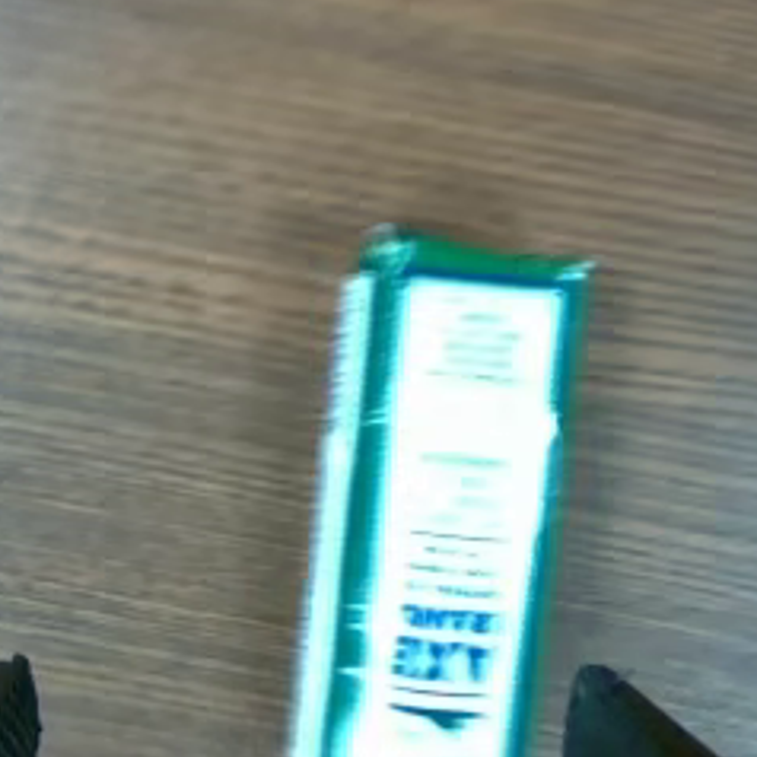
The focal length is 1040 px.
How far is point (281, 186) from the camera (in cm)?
18.1
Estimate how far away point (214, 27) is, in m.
0.18
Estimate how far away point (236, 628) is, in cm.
18.4
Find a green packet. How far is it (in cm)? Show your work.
Pixel: (459, 316)
Edges: (316, 546), (546, 575)
Size in the image = √((546 - 316)² + (575 - 546)²) = 232 px
Physical size ≈ 3.6 cm
Distance = focal length · physical size / size in the image = 1040 · 3.6 / 232 = 16.1 cm
